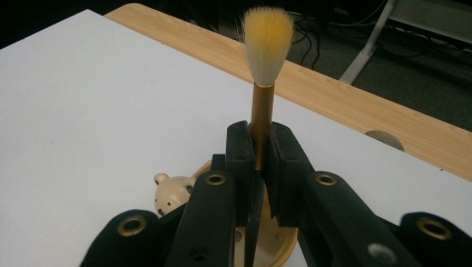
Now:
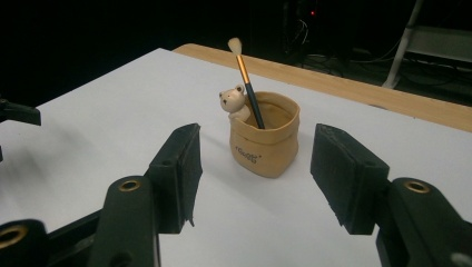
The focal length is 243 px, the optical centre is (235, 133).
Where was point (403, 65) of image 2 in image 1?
[382, 32]
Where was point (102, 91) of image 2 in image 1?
out of view
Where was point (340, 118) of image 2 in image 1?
[342, 163]
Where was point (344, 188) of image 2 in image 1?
on the gripper
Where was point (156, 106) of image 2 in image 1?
[72, 122]
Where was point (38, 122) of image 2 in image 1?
out of view
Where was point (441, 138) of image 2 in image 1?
out of view
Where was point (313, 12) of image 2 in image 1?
out of view
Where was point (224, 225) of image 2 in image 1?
out of view
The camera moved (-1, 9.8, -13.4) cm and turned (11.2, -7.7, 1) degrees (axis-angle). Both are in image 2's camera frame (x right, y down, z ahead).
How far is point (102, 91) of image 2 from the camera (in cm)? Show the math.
Match in image 1: out of view, so can't triangulate
Depth by eye ≈ 51.4 cm
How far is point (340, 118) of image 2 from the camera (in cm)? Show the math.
Match in image 1: (342, 163)
Lens distortion: small
Corrected for the turn = (342, 163) rotated by (-11.2, 7.7, -1) degrees = (391, 215)
Shift in y = 215 − 118 = 97 px
Pixels from centre = 215 − 133 = 82 px
Depth = (focal length × move down − pixels from centre × move ahead) / shift = (243 × 9.8 − 82 × (-13.4)) / 97 = (2381.4 − (-1098.8)) / 97 = 3480.2 / 97 = 35.9 cm
